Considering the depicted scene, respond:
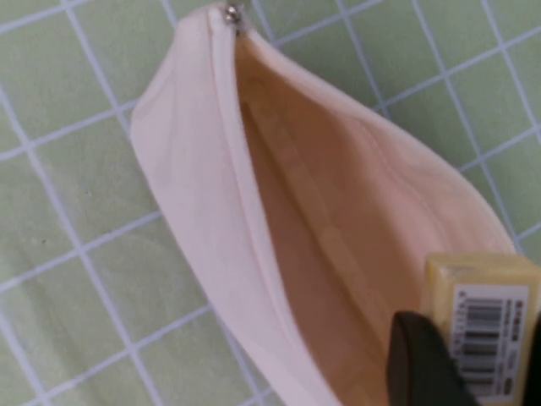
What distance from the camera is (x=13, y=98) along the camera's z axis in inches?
8.98

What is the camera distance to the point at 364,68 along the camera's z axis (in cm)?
29.0

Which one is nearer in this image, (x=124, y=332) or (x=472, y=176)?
(x=124, y=332)

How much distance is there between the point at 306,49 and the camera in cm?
28.0

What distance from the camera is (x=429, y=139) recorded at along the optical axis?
301mm

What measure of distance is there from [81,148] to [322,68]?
0.440 feet

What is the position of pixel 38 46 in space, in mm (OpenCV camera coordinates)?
(-103, -75, 232)

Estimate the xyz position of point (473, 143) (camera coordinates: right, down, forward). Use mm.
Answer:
(122, -42, 308)

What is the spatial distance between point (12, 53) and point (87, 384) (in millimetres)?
150

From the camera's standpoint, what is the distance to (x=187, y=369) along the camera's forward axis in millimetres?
242

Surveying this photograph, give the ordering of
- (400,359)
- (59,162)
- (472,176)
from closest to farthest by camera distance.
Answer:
(400,359) → (59,162) → (472,176)

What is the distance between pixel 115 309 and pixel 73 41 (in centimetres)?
12.4

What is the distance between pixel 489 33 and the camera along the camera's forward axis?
1.025ft

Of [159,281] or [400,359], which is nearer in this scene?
[400,359]

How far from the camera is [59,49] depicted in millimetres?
235

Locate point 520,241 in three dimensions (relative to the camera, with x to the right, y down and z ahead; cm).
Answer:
(14.9, 1.6, 30.7)

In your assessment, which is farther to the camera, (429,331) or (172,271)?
(172,271)

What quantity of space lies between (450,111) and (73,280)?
0.226m

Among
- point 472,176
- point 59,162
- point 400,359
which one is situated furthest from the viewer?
point 472,176

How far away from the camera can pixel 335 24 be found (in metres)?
0.285

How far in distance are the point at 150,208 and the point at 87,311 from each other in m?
0.054

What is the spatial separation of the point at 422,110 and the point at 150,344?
0.198m

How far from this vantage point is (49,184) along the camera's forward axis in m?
0.229
